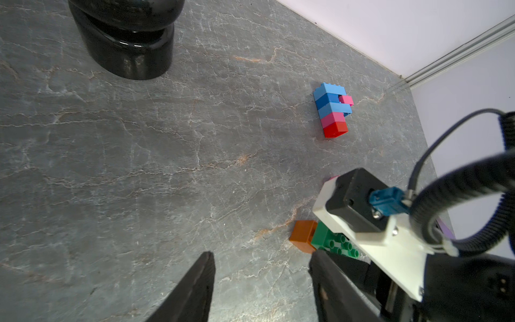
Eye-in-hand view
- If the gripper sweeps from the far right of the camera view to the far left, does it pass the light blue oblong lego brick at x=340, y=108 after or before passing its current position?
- Before
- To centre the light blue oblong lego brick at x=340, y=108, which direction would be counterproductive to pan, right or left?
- Left
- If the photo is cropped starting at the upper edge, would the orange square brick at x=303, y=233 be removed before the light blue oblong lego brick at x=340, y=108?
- No
